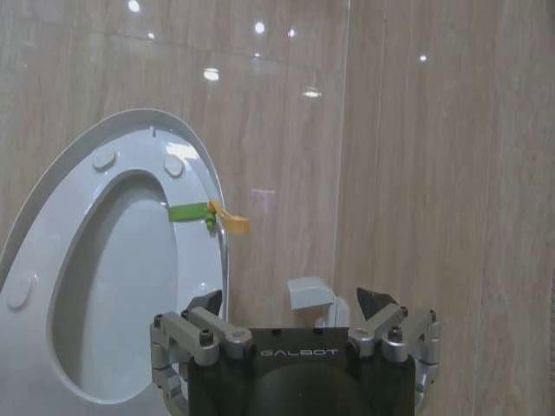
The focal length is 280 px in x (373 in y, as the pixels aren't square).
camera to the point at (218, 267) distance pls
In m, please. 0.498 meters, roughly.
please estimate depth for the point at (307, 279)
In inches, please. I'd say 30.0 inches.
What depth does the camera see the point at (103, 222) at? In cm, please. Maybe 53.7 centimeters.
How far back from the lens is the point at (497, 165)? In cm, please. Looks like 31.7 centimeters.
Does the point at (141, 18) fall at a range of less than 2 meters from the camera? yep
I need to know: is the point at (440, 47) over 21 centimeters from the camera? yep
